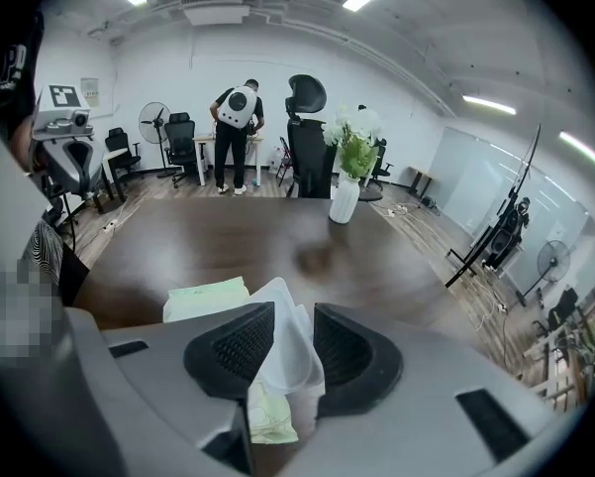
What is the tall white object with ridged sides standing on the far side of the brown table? It is a white vase holding flowers and green leaves.
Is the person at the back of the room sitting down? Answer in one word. No
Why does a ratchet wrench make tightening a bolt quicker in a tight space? It turns the bolt in one direction and swings back freely, so you don't have to lift it off and reposition it each time.
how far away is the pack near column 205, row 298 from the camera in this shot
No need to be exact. 0.15 m
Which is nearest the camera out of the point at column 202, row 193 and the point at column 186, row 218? the point at column 186, row 218
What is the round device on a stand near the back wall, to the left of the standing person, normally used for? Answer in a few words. Blowing air to cool people.
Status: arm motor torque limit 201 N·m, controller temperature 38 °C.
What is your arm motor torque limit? My arm motor torque limit is 201 N·m.
